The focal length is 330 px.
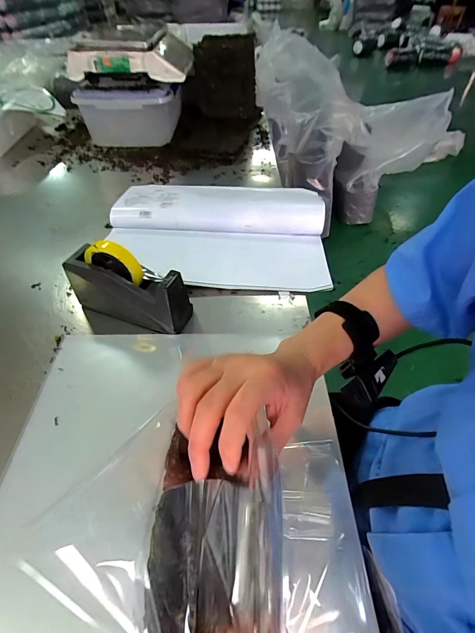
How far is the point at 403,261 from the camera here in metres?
0.337

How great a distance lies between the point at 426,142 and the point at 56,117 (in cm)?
160.0

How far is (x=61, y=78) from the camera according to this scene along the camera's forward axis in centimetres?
138.3

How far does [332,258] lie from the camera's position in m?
1.639

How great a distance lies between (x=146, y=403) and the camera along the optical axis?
1.646 feet

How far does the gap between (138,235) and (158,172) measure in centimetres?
32.0

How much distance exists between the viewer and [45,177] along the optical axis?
38.89 inches

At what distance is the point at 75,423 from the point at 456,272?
0.494 m

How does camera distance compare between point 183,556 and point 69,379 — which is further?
point 69,379

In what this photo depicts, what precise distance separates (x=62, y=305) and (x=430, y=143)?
180.0 cm

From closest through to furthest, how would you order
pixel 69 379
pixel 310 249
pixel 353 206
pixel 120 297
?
pixel 69 379
pixel 120 297
pixel 310 249
pixel 353 206

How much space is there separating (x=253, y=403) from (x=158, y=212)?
618 mm

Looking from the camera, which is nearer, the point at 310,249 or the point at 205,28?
the point at 310,249

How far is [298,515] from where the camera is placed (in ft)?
1.235

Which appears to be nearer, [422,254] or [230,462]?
[230,462]

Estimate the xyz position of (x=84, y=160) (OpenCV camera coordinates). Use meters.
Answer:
(-0.468, -0.478, 1.019)

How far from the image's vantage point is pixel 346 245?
5.580ft

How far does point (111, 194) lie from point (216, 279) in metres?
0.625

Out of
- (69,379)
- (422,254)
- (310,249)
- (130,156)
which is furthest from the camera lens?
(130,156)

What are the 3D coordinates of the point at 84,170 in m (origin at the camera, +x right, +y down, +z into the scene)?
(-0.453, -0.433, 0.986)

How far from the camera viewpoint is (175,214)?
2.437 feet

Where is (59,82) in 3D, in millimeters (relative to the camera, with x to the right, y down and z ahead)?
(-751, -989, 1402)

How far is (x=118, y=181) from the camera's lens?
100.1 centimetres
